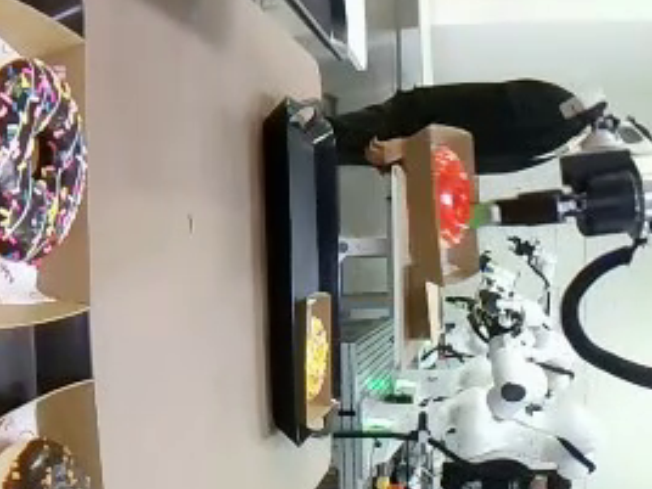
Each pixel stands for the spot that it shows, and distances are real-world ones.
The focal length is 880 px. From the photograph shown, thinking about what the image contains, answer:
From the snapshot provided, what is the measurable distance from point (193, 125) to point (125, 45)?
145 millimetres

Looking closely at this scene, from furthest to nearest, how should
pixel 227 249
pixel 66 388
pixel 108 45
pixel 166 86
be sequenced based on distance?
pixel 227 249, pixel 166 86, pixel 108 45, pixel 66 388

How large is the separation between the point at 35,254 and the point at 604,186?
640 mm

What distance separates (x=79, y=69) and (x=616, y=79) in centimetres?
466.5

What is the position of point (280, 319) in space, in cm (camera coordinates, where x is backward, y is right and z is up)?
(-96.5, -4.9, -8.2)

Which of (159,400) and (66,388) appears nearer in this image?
(66,388)

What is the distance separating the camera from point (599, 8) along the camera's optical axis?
4.156 m

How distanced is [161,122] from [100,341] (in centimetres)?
20.7

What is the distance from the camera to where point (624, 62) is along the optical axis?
4.510m

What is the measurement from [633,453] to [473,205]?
381.8 cm

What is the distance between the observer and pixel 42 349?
18.01 inches

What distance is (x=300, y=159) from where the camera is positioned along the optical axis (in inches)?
40.61

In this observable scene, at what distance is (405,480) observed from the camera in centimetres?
295.3

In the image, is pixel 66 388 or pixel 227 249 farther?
pixel 227 249

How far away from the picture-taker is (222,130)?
2.770ft

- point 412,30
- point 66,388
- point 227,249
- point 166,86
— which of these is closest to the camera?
point 66,388

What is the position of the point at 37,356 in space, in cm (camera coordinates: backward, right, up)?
(-45.7, -15.6, -5.8)

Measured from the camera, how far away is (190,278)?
2.428ft

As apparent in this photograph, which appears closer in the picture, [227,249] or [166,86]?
[166,86]

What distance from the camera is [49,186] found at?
398 millimetres

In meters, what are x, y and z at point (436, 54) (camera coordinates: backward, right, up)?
(-4.551, 0.573, 1.003)

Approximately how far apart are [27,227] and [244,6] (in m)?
0.622

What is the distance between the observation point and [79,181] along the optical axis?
428 mm
